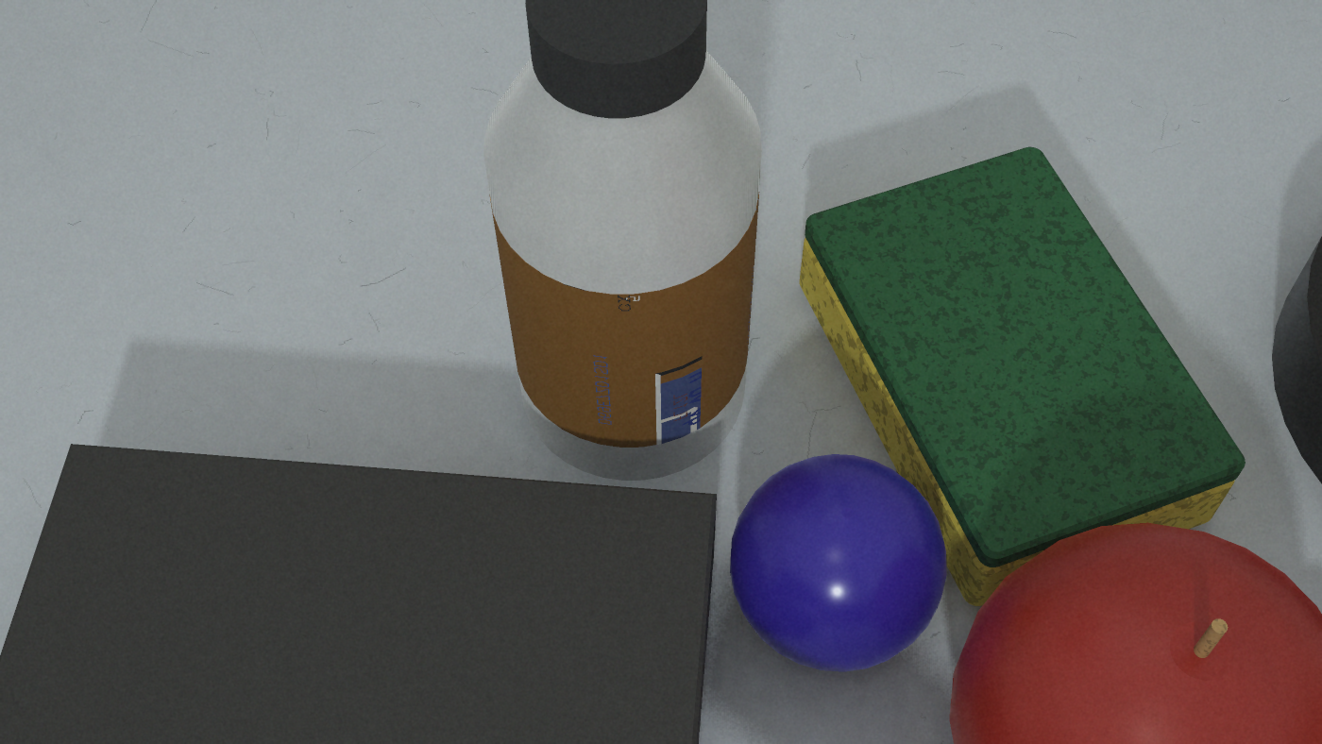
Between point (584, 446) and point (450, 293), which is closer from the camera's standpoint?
point (584, 446)

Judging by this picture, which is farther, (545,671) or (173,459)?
(173,459)

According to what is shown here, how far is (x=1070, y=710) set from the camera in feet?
0.84

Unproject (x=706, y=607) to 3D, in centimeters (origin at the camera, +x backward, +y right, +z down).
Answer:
(-30.0, 0.9, 4.5)

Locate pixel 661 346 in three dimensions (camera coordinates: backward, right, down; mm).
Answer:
(-303, 0, -5)

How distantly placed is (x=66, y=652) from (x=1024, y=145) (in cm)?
25.3

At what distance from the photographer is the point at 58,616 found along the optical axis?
0.30 m

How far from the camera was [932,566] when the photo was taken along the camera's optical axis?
300 mm

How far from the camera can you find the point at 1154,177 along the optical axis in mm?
392

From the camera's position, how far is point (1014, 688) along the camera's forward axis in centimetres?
26.5

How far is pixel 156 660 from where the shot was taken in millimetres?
294

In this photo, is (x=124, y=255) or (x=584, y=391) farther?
(x=124, y=255)

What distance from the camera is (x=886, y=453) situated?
13.81 inches

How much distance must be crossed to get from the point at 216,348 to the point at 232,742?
0.367ft

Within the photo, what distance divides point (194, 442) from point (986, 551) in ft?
0.58

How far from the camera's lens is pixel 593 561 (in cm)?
30.5

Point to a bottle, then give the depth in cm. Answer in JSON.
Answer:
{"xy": [626, 233], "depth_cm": 27.5}

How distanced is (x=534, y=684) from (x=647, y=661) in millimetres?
21
